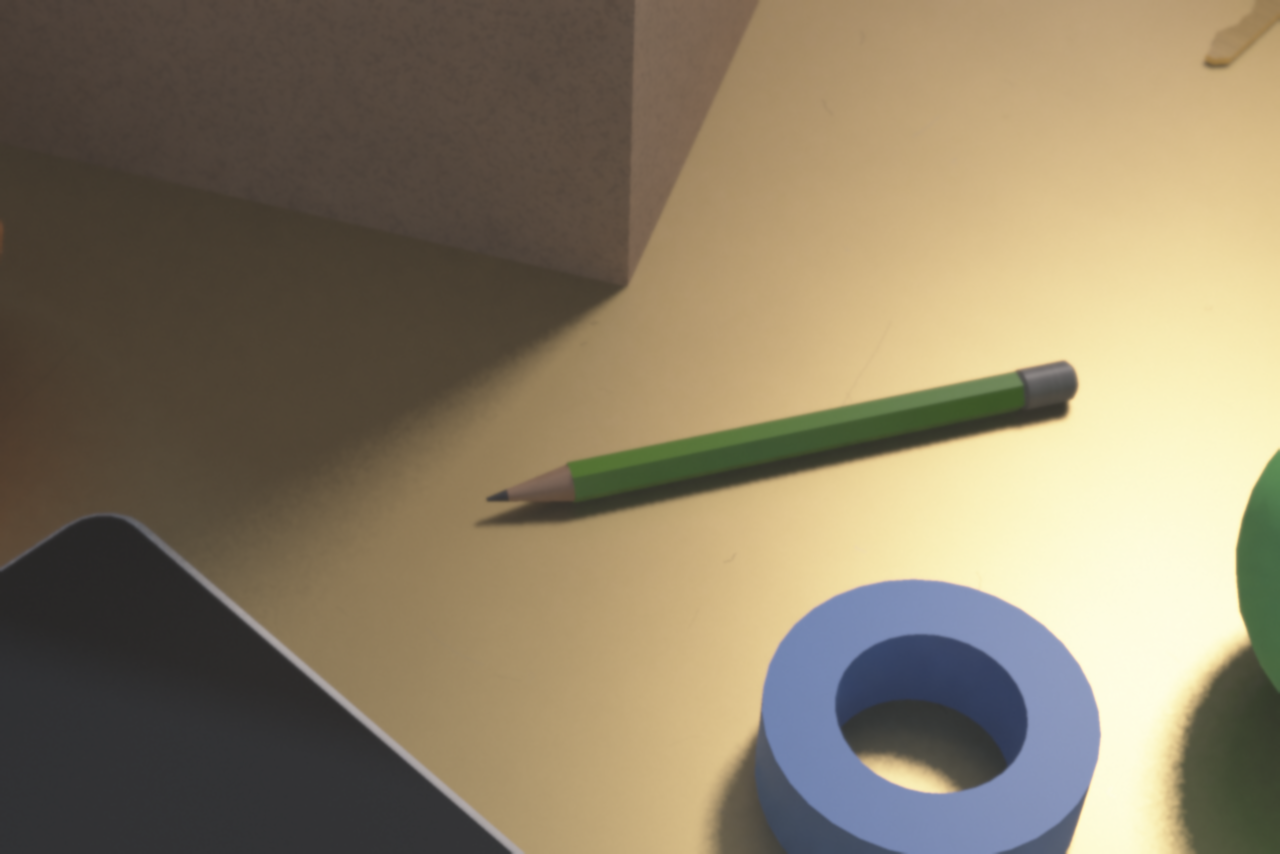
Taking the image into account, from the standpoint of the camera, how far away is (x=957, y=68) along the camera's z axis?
498 millimetres

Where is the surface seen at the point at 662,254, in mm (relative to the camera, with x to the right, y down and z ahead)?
(5, -37, 451)

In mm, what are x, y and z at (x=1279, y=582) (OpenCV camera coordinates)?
(104, 25, 340)

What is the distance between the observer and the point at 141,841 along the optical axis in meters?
0.341

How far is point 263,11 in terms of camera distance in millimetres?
420

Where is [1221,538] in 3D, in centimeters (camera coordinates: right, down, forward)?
(11.1, 2.1, 40.0)

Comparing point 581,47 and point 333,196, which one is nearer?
point 581,47

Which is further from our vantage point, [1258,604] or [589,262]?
[589,262]

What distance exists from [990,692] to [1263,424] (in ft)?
0.325

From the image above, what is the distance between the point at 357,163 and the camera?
44.3 cm

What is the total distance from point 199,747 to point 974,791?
0.129 m

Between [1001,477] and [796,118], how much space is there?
0.377ft

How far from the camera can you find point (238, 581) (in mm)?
388

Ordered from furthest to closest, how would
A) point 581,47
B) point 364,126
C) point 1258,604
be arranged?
point 364,126 → point 581,47 → point 1258,604

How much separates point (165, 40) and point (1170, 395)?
0.218m

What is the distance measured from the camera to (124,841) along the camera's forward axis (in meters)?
0.340

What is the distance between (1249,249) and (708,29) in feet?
0.417

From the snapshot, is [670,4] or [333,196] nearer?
[670,4]

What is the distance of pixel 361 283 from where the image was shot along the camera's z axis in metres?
0.443

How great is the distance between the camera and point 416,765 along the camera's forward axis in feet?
1.155

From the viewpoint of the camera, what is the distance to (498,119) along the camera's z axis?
1.384 ft

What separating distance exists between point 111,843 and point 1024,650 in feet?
0.507

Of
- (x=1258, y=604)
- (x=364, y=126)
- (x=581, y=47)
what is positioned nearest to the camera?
(x=1258, y=604)
